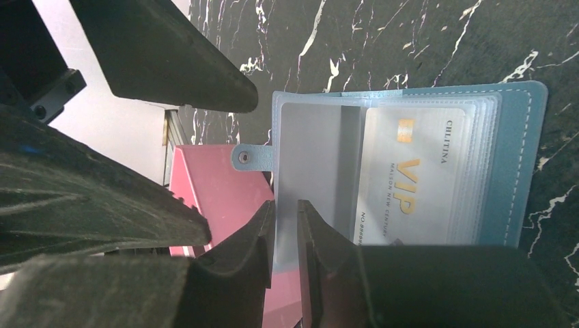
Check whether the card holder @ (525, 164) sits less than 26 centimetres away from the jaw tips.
yes
